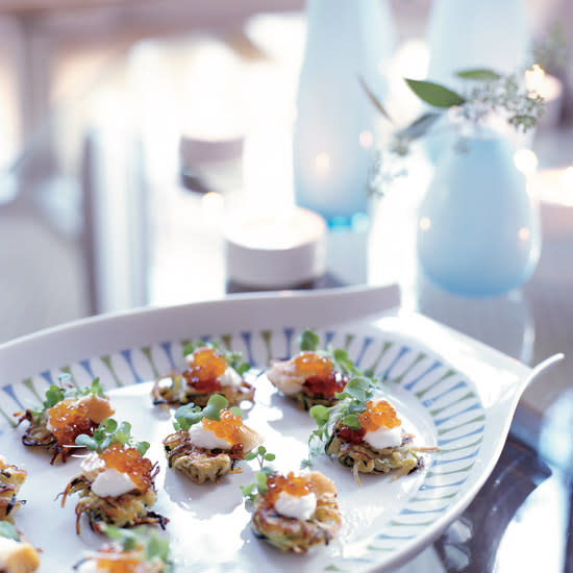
For this image, is the lit candle at (275,248) less than 90 centimeters away from the camera?
Yes.

the orange salmon roe at (129,465) or pixel (478,230) nearer to camera
It looks like the orange salmon roe at (129,465) is nearer.

Guess how far the appetizer canape at (366,433) is from the lens. Report lengths in centimeters.
That's 56.9 centimeters.

Give me the depth of pixel (198,174). Report lengths in centimeters.
It's 89.3 centimeters away.

How far into the scene is pixel (362,19), counting from the camera, in centimeters?
Roughly 78.8 centimeters from the viewpoint.

